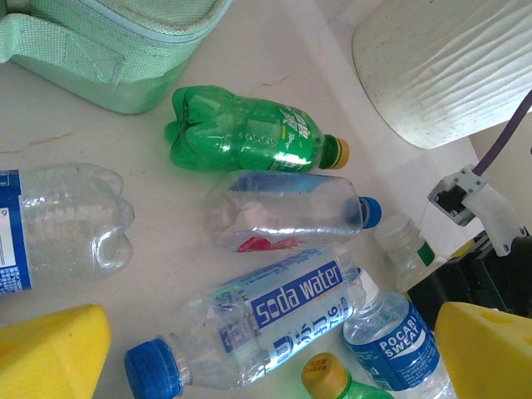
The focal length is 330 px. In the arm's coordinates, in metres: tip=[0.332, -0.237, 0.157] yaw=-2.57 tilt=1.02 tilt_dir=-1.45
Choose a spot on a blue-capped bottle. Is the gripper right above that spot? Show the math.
Blue-capped bottle: pixel (243, 328)
Going straight down, the gripper lands at: (142, 334)
Gap right in the picture ≈ 0.040 m
Gap up in the picture ≈ 0.001 m
Picture right, in the arm's axes = (cos(yaw), sin(yaw)) = (cos(-2.57), sin(-2.57)) = (-0.841, -0.541)
Picture up, in the arm's axes = (-sin(yaw), cos(yaw)) = (0.541, -0.841)
Move = gap right * picture right + gap up * picture up = 0.040 * (-0.841, -0.541) + 0.001 * (0.541, -0.841) = (-0.033, -0.022) m
Goal = tip + move = (0.332, -0.237) + (-0.033, -0.022) = (0.299, -0.259) m
Distance to move = sqrt((-0.033)^2 + (-0.022)^2) = 0.040 m
Lined up (within 0.02 m)? 0.040 >= 0.02, so no
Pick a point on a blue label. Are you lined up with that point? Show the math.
Blue label: pixel (403, 357)
Going straight down, the gripper lands at: (142, 334)
Gap right in the picture ≈ 0.177 m
Gap up in the picture ≈ -0.017 m
Picture right, in the arm's axes = (cos(yaw), sin(yaw)) = (cos(-2.57), sin(-2.57)) = (-0.841, -0.541)
Picture up, in the arm's axes = (-sin(yaw), cos(yaw)) = (0.541, -0.841)
Move = gap right * picture right + gap up * picture up = 0.177 * (-0.841, -0.541) + (-0.017) * (0.541, -0.841) = (-0.158, -0.081) m
Goal = tip + move = (0.332, -0.237) + (-0.158, -0.081) = (0.174, -0.318) m
Distance to move = sqrt((-0.158)^2 + (-0.081)^2) = 0.178 m
Lined up (within 0.02 m)? 0.178 >= 0.02, so no
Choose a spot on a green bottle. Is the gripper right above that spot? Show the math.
Green bottle: pixel (226, 130)
Going straight down, the gripper lands at: (142, 334)
Gap right in the picture ≈ 0.023 m
Gap up in the picture ≈ 0.124 m
Picture right, in the arm's axes = (cos(yaw), sin(yaw)) = (cos(-2.57), sin(-2.57)) = (-0.841, -0.541)
Picture up, in the arm's axes = (-sin(yaw), cos(yaw)) = (0.541, -0.841)
Move = gap right * picture right + gap up * picture up = 0.023 * (-0.841, -0.541) + 0.124 * (0.541, -0.841) = (0.048, -0.117) m
Goal = tip + move = (0.332, -0.237) + (0.048, -0.117) = (0.380, -0.354) m
Distance to move = sqrt(0.048^2 + (-0.117)^2) = 0.126 m
Lined up (within 0.02 m)? 0.126 >= 0.02, so no
